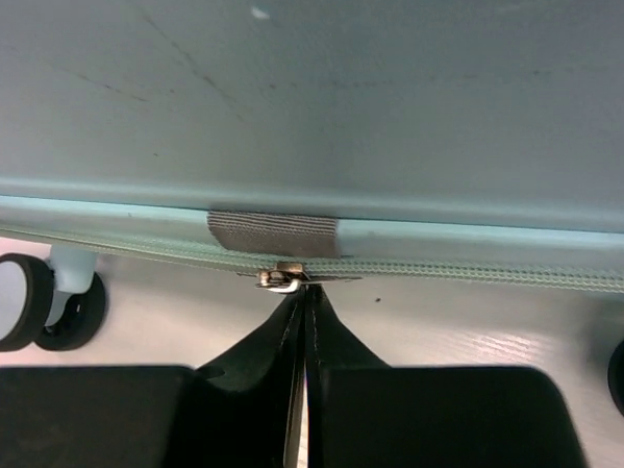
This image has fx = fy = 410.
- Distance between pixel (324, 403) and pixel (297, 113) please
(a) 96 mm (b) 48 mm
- (b) 48 mm
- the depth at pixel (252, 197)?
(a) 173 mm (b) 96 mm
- (b) 96 mm
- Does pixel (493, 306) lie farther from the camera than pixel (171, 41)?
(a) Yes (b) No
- (a) Yes
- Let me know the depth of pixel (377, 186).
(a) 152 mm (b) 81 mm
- (b) 81 mm
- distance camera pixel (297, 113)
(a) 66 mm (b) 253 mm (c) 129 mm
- (a) 66 mm
